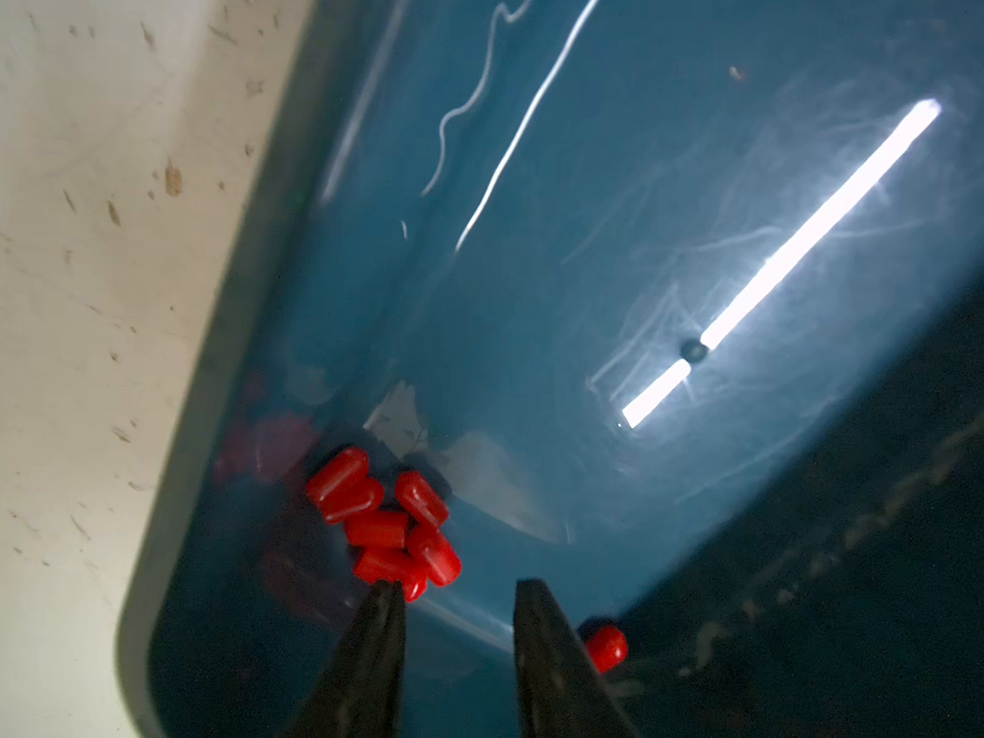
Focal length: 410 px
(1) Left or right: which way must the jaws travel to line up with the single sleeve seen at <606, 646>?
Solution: right
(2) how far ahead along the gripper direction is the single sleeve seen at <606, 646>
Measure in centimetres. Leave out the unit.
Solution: 2.0
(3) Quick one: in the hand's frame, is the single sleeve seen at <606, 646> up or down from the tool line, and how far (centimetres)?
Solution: 5.1 down
